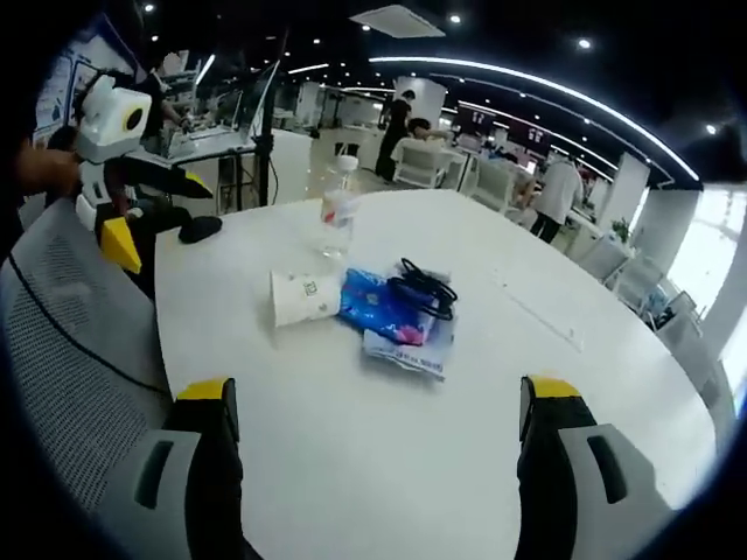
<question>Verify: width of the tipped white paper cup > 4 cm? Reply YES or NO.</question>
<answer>YES</answer>
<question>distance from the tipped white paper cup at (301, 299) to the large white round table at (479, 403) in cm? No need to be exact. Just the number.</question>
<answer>25</answer>
